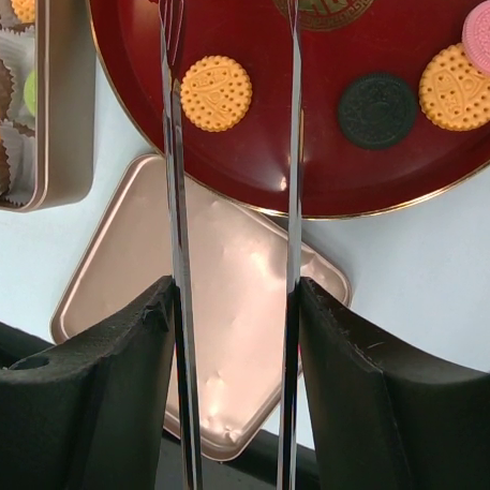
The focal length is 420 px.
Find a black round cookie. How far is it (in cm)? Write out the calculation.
Pixel: (379, 106)
Edges: (338, 111), (417, 111)
Apparent size = 417 − 338 = 79 px
Physical size ≈ 4.6 cm
Distance from the camera = focal length × physical size / apparent size = 420 × 4.6 / 79 = 24.5 cm
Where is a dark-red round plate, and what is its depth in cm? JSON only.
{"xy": [412, 18], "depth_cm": 24.7}
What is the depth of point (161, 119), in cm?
29.1
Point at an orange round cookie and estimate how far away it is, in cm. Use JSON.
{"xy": [462, 99], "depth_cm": 23.9}
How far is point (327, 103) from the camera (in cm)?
26.6
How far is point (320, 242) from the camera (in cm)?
28.8
